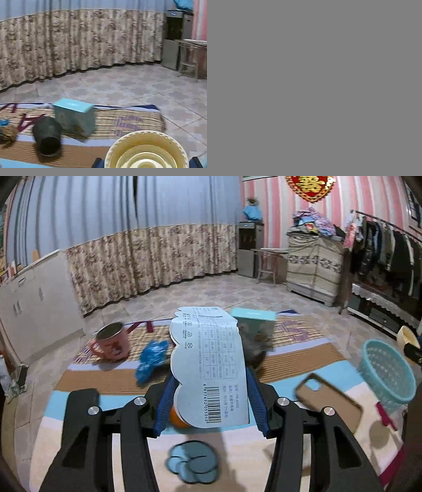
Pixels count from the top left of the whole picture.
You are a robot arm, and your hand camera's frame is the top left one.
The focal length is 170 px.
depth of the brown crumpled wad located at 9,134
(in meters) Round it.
About 0.39 m from the camera.
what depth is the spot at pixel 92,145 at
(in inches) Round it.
The spot at pixel 92,145 sits about 15 in away.
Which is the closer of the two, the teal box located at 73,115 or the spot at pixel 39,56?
The teal box located at 73,115 is nearer the lens.
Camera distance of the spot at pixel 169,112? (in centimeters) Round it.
Somewhere near 145 cm.
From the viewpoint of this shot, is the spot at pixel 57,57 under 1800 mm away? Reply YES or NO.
NO
